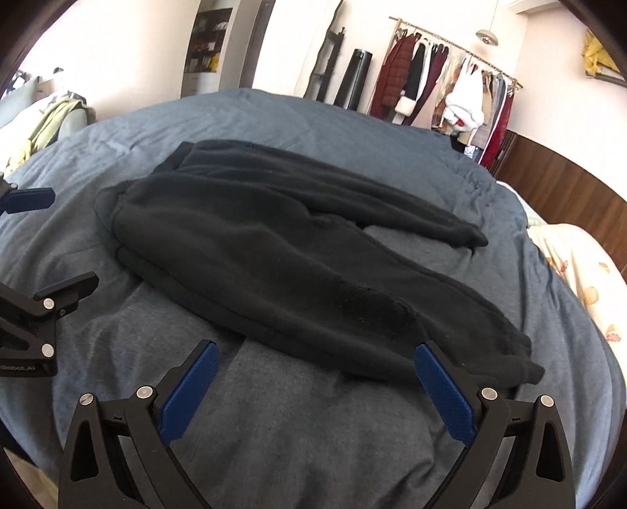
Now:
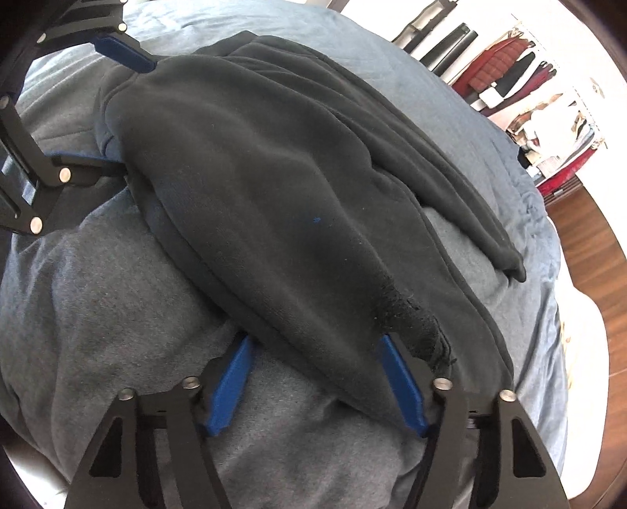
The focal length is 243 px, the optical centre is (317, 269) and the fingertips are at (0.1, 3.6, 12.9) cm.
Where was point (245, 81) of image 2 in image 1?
[201, 186]
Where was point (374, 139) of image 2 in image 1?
[305, 195]
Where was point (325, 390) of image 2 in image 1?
[325, 367]
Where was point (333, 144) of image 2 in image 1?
[276, 209]
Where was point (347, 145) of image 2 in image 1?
[286, 206]
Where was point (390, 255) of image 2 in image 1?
[341, 265]
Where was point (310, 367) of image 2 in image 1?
[304, 351]
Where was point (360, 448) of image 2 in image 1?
[373, 406]
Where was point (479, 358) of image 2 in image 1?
[454, 311]
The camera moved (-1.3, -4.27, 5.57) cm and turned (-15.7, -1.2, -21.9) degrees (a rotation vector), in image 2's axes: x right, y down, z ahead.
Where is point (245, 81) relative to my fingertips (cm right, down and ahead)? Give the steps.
In image 1: (201, 186)
Lens distortion: too large to triangulate
Estimated depth ≈ 13.3 cm
Right of the camera ≈ -5.3 cm
Down from the camera ≈ -13.9 cm
Offset = (right, down, depth) - fingertips = (-5.3, -13.9, 13.3) - (0.1, 3.6, 12.9) = (-5.4, -17.5, 0.4) cm
If I closed now, would that point be between the fingertips? no
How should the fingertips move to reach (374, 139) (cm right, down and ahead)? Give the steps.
In image 1: (305, 195)
Lens distortion: too large to triangulate
Estimated depth ≈ 19.5 cm
Right of the camera ≈ 5.2 cm
Down from the camera ≈ -11.9 cm
Offset = (right, down, depth) - fingertips = (5.2, -11.9, 19.5) - (0.1, 3.6, 12.9) = (5.1, -15.5, 6.6) cm
If I closed now, would that point be between the fingertips? no
